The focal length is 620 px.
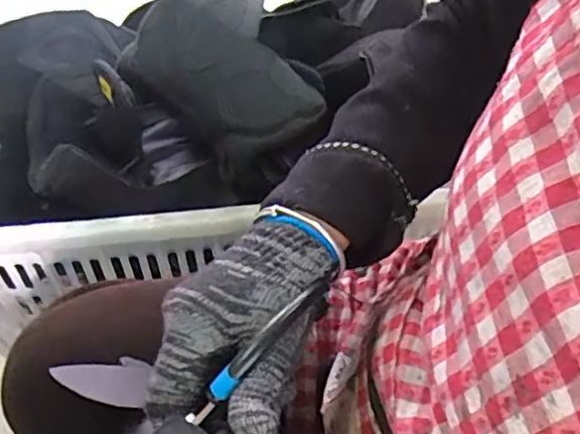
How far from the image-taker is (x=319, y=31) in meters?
0.820

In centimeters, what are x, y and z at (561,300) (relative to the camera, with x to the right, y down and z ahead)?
(8.4, 2.6, 18.9)

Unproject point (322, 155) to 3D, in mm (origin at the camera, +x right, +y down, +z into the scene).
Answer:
(19, -37, 367)

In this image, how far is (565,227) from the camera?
19.9 centimetres

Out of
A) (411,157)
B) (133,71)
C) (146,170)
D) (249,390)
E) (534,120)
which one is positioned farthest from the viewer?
(146,170)

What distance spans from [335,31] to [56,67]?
363 mm

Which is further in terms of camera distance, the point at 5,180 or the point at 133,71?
the point at 5,180

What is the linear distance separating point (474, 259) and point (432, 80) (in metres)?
0.170

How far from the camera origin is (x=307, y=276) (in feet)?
1.095

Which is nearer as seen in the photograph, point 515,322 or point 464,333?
point 515,322

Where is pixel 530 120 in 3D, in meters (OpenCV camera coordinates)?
(0.091, -0.036, 0.231)

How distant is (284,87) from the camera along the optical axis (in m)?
0.668

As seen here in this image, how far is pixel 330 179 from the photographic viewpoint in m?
0.355

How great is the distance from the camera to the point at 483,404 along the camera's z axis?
0.716 feet

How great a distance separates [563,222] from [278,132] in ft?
1.546

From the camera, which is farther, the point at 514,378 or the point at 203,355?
the point at 203,355

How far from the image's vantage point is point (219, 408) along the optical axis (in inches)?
11.74

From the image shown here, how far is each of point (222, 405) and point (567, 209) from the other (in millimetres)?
183

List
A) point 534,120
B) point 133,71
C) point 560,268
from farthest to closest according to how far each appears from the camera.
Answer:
point 133,71, point 534,120, point 560,268

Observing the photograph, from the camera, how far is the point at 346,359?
1.351 feet

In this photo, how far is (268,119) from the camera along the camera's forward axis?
0.656 m

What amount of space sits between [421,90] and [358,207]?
0.274ft

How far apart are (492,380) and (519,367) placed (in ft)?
0.049
